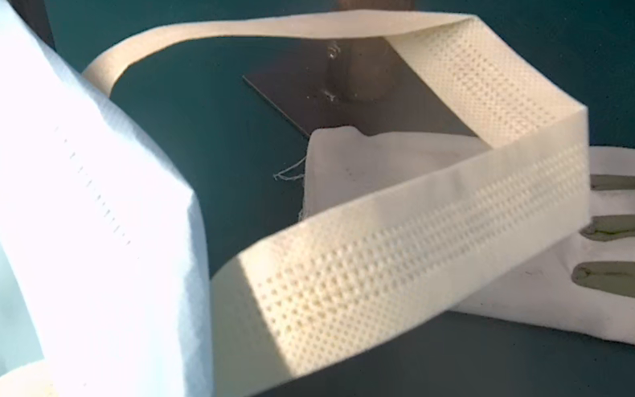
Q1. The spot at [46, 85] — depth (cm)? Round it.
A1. 11 cm or so.

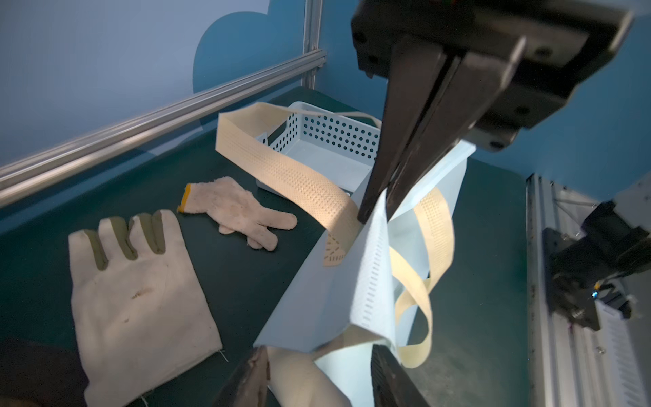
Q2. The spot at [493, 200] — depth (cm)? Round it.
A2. 51 cm or so.

